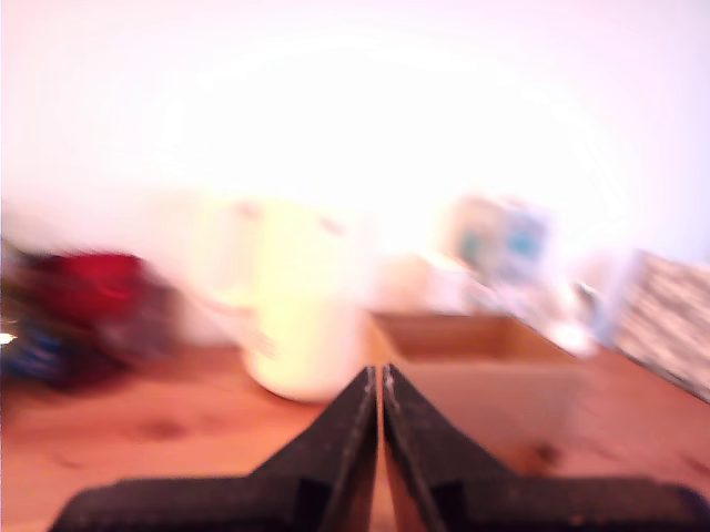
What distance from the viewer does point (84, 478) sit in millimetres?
414

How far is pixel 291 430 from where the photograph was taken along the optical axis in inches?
19.74

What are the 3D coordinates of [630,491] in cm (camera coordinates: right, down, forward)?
(2.9, 2.4, 5.4)

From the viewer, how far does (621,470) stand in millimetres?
496

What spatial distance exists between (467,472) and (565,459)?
491 mm

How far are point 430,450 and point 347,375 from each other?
45.6 centimetres

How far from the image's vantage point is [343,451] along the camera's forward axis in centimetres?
8.5

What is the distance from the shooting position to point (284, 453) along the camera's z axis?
85 millimetres

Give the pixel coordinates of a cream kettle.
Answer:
[294, 323]

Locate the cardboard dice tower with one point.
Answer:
(478, 354)

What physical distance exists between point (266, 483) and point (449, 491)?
0.02 m

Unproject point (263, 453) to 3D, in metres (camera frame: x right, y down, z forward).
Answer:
(-0.088, 0.170, 0.464)

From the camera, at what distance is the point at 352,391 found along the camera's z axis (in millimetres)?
111

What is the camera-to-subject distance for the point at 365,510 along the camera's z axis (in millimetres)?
99

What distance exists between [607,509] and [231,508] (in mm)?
41

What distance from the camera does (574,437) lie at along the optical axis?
539mm
